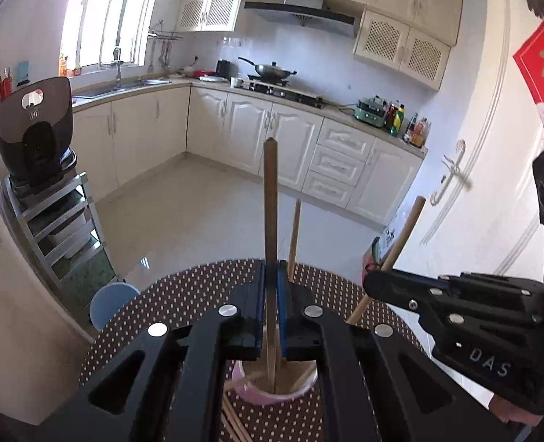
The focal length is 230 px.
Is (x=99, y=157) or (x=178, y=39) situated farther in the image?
(x=178, y=39)

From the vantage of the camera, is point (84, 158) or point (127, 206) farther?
point (127, 206)

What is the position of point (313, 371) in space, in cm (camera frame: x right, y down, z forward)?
(4.0, 14.6, 18.0)

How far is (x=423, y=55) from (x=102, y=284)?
98.13 inches

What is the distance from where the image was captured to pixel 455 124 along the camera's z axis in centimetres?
92.4

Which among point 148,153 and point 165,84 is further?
point 148,153

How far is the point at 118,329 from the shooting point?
241 mm

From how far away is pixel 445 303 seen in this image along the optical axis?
2.90 inches

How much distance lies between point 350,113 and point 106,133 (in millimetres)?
1888

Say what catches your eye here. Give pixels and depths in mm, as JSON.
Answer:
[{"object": "smooth pink cup", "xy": [266, 390], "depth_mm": 163}, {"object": "thin wooden chopstick", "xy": [270, 219], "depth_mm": 125}]

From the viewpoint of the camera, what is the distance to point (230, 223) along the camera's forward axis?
147.7 centimetres

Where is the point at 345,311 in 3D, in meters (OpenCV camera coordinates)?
(0.128, 0.160, 0.358)

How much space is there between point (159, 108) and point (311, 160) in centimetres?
127.2

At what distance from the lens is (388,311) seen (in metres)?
0.370

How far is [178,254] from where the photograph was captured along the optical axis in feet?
3.901

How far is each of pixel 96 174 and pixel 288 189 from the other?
1.505 m

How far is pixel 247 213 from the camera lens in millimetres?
1597

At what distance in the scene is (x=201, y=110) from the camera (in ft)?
5.752
